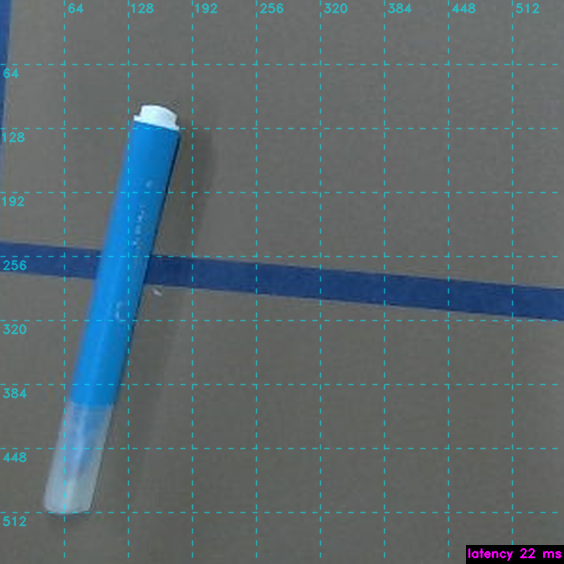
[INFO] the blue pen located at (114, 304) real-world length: 0.135 m
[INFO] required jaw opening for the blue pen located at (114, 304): 0.015 m
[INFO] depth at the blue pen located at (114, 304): 0.279 m
